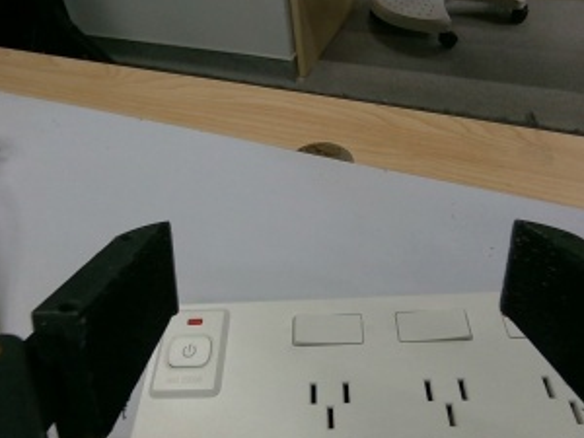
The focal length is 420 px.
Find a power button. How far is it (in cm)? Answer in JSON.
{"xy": [189, 349], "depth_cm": 17.9}
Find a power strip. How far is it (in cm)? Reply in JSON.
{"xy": [382, 372], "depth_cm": 16.6}
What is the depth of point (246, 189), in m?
0.278
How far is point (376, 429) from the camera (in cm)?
15.3
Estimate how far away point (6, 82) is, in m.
0.449
